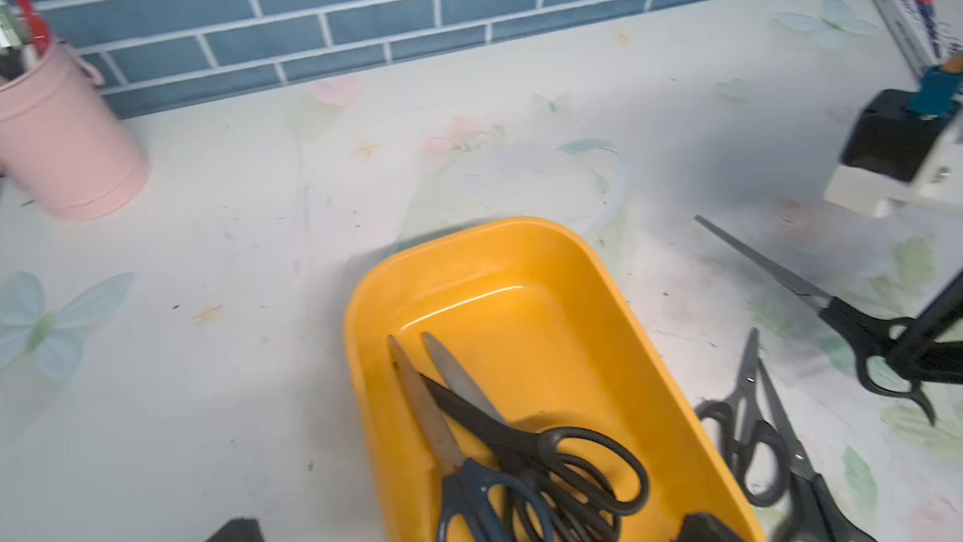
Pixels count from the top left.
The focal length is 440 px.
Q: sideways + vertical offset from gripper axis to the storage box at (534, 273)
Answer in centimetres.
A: Aligning the claw with the storage box at (534, 273) in the gripper frame takes 5.0 centimeters right and 6.1 centimeters down.
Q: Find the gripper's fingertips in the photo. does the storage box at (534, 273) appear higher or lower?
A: The storage box at (534, 273) is higher in the photo.
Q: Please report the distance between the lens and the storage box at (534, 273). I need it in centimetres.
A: The storage box at (534, 273) sits about 32.8 centimeters away.
